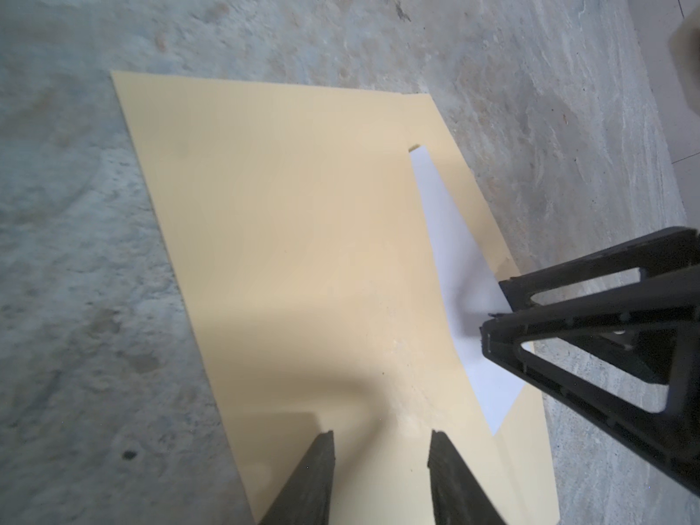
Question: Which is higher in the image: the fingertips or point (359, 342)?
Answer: Point (359, 342).

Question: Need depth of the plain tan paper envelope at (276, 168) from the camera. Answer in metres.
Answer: Around 0.105m.

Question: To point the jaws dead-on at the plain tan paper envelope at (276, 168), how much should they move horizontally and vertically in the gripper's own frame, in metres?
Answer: Left: 0.037m and up: 0.074m.

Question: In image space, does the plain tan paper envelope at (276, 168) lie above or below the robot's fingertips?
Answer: Above.

